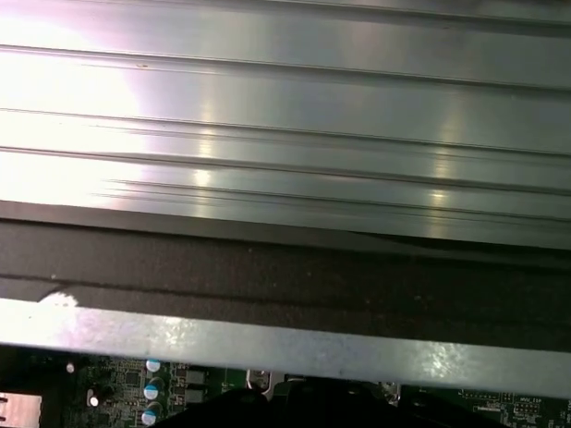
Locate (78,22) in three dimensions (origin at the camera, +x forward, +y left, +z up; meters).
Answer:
(0.228, 0.129, 0.119)

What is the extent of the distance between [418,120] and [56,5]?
0.774ft

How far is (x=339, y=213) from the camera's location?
0.756ft

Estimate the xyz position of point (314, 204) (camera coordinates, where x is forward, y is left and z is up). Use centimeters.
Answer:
(23.1, -1.8, 0.6)

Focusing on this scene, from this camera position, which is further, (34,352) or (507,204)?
(507,204)

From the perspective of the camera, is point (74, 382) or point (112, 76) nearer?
point (74, 382)

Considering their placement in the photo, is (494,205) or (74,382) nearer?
(74,382)

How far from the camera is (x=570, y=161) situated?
0.228 meters

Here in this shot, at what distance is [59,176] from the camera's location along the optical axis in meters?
0.235

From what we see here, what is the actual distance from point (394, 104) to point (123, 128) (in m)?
0.171

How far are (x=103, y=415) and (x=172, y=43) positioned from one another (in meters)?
0.221

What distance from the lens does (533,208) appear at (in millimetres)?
228

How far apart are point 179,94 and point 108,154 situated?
6.1 cm

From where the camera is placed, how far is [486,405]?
198 millimetres

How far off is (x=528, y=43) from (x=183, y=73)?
0.698 feet

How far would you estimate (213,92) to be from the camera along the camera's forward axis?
228 millimetres

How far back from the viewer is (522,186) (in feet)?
0.757

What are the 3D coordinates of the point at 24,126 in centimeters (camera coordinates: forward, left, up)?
(23.2, 16.7, 5.6)

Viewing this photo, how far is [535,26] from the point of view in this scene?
8.76 inches

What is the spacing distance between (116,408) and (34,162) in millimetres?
160

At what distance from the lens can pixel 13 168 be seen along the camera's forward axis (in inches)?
9.16
